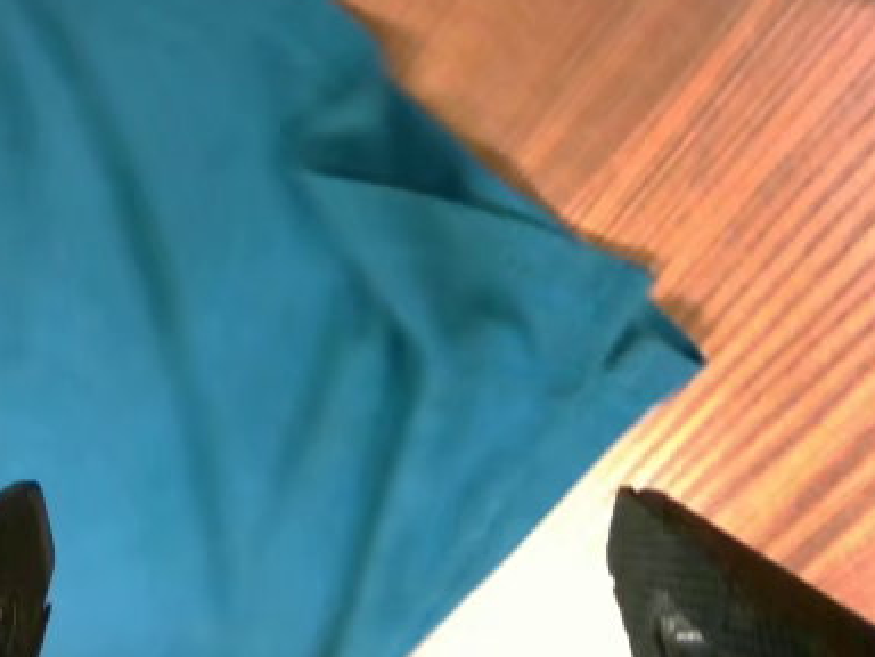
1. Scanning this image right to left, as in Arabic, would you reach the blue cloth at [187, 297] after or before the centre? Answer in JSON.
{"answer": "after"}
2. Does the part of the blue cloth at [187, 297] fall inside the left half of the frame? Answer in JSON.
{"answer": "yes"}
